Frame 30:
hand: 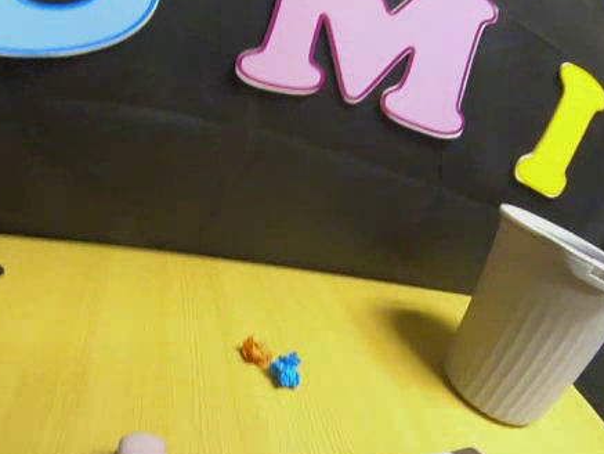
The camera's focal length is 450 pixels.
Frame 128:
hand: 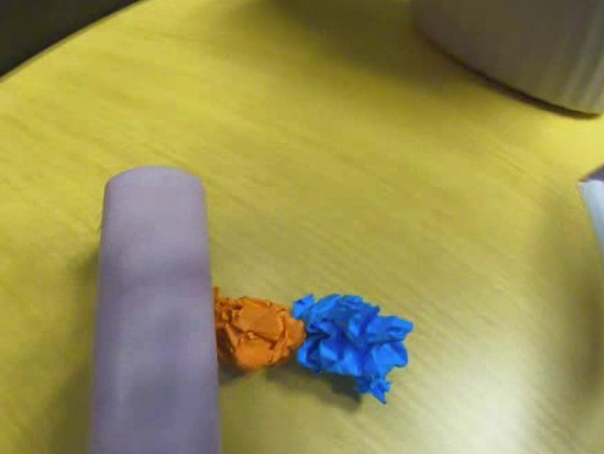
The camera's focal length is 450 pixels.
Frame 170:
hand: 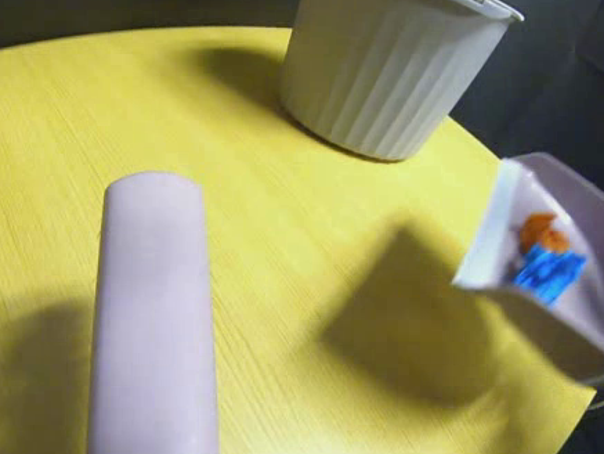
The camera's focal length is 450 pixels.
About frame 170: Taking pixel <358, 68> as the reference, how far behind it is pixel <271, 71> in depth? 6.0 inches
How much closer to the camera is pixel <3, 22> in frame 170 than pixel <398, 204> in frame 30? 11.7 inches
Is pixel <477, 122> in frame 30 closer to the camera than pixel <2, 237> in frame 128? nope
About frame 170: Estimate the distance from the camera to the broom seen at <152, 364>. 3.9 inches
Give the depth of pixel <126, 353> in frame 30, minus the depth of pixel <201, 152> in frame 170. 2.7 inches
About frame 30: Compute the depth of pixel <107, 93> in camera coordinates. 19.9 inches
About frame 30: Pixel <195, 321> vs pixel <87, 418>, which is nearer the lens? pixel <87, 418>
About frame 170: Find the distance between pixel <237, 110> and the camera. 16.8 inches
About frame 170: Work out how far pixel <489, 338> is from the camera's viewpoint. 13.0 inches
